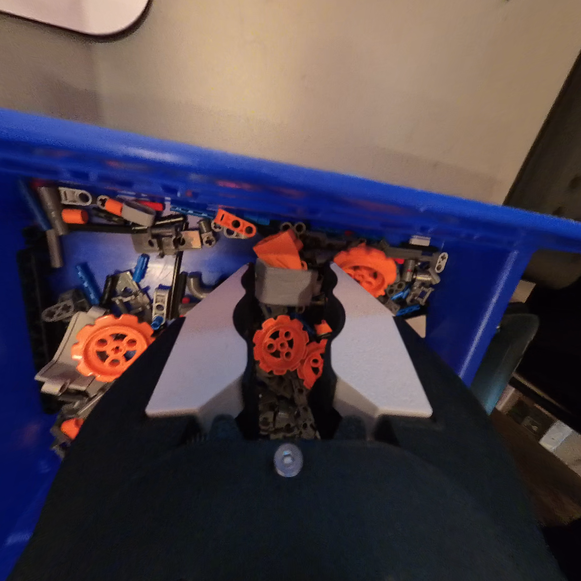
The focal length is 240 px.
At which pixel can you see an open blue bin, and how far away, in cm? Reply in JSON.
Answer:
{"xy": [283, 188], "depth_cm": 6.3}

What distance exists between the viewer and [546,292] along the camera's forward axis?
0.238 m

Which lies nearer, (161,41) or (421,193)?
(421,193)

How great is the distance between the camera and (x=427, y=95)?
152 millimetres

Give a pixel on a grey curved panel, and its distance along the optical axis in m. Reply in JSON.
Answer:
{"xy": [284, 287], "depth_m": 0.147}

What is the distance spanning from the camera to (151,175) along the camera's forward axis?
0.067 meters

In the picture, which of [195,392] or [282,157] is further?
[282,157]

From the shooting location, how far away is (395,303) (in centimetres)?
18.9

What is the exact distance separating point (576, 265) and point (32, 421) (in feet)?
1.331

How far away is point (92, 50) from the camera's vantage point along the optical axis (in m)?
0.115

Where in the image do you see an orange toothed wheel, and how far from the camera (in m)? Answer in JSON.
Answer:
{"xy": [280, 344], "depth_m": 0.167}

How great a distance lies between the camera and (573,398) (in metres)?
0.251

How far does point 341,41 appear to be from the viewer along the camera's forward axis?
0.134m

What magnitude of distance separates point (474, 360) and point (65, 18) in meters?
0.288

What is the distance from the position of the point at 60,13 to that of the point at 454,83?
0.209m

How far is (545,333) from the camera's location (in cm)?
25.2

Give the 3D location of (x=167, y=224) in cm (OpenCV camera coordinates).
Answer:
(-7.0, -3.8, 13.9)

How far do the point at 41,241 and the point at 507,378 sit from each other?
37.5cm

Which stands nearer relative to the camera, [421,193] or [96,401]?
[421,193]

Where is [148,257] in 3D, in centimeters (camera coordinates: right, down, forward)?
(-8.6, -2.0, 14.8)
